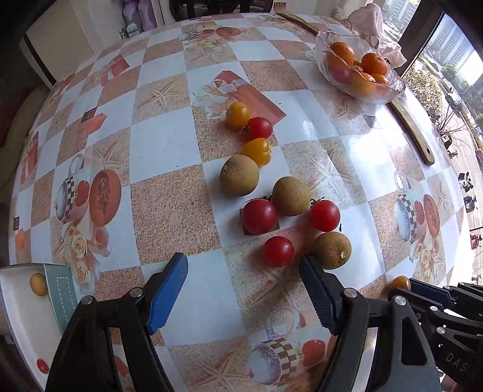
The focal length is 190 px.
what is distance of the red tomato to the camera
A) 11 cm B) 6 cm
A
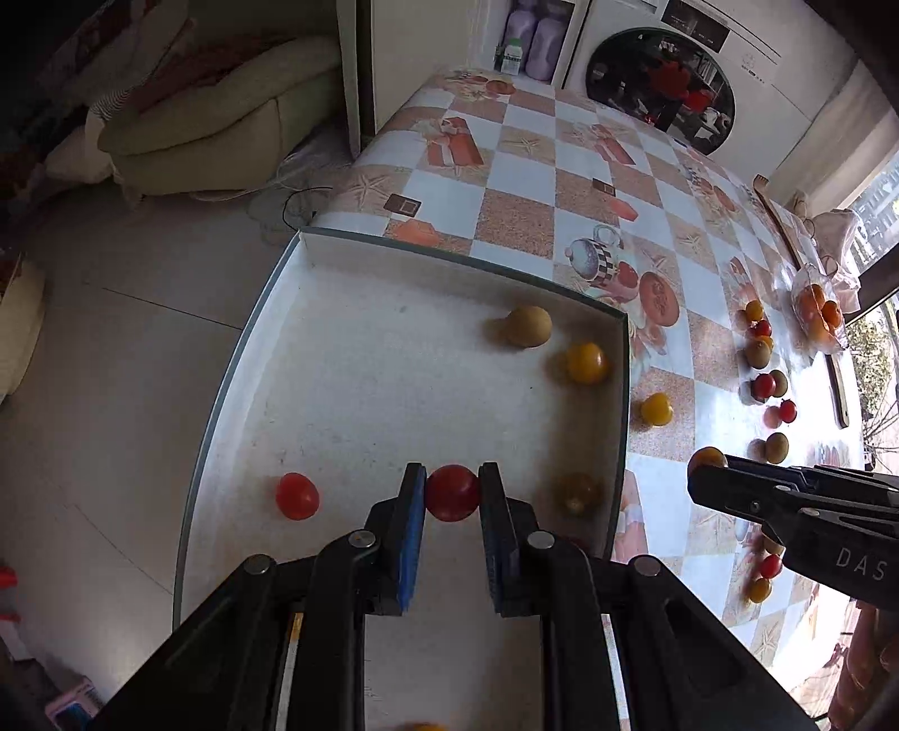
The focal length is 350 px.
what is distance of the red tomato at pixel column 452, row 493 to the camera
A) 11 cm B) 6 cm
A
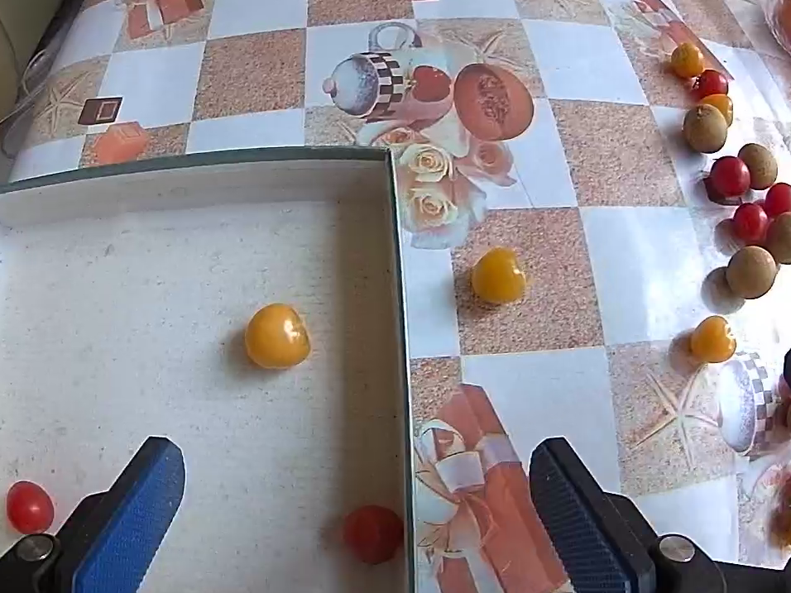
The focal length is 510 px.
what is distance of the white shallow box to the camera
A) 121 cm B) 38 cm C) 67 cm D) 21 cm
D
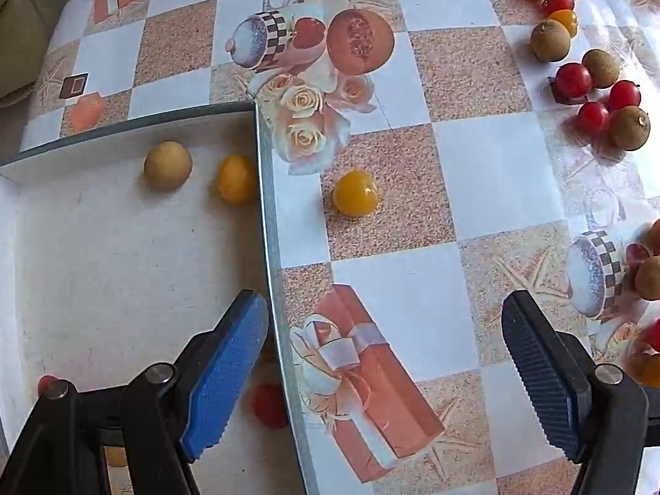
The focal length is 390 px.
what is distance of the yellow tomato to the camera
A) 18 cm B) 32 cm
A
